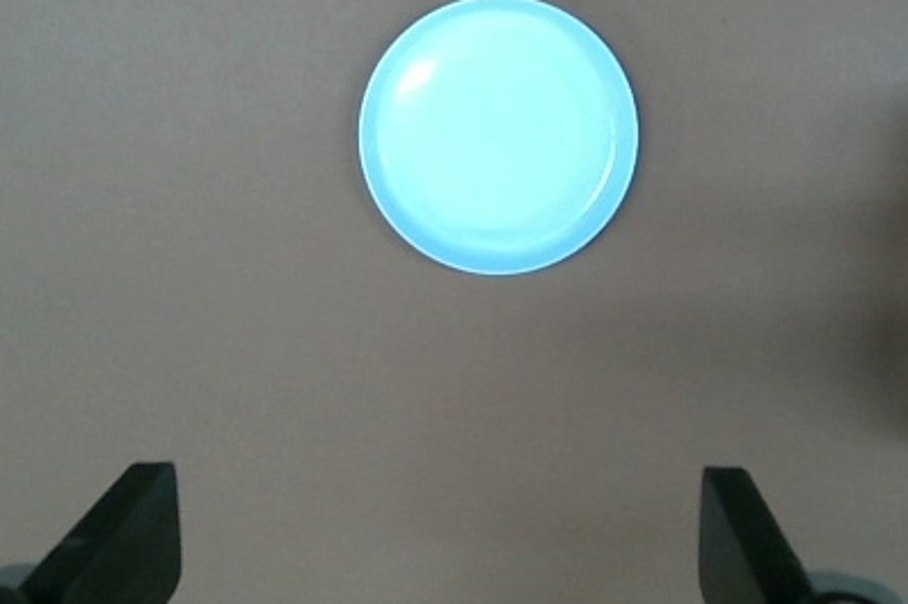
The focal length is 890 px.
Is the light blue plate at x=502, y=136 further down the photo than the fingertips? no
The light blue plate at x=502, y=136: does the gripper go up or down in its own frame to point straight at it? up
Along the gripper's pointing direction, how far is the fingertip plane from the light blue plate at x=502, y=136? 44.6 centimetres
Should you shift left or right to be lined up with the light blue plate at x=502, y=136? right
